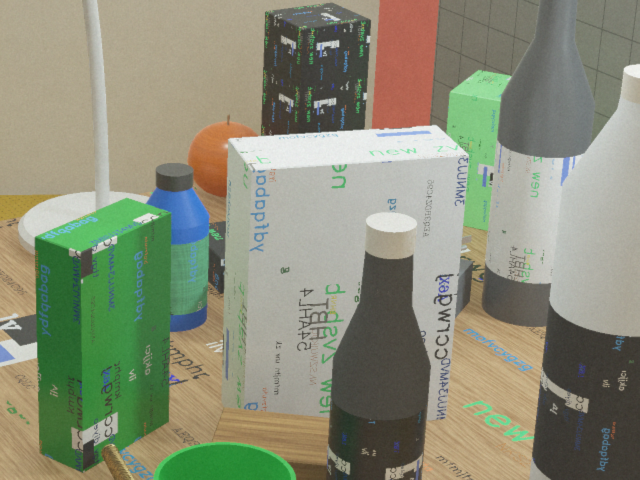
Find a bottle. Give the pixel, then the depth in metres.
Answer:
[381,366], 0.986 metres

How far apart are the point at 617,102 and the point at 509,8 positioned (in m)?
0.171

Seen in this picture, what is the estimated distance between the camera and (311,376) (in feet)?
3.882

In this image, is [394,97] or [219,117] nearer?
[394,97]

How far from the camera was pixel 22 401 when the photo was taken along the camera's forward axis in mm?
1229

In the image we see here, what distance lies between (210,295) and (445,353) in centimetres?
27.4

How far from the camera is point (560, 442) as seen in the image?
3.515 ft

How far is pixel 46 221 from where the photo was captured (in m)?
1.494

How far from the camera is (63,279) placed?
1.092 m

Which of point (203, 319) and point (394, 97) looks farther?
point (394, 97)

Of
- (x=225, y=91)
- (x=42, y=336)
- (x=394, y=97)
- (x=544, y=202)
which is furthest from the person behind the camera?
(x=225, y=91)

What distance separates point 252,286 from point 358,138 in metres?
0.130

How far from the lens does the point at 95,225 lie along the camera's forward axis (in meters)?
1.116

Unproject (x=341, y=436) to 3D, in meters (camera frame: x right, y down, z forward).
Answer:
(0.013, 0.119, 1.012)

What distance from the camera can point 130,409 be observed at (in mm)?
1166

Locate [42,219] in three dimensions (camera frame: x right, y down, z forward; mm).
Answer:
(-250, -18, 1498)

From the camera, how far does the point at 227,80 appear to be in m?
3.818

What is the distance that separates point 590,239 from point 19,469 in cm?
42.3
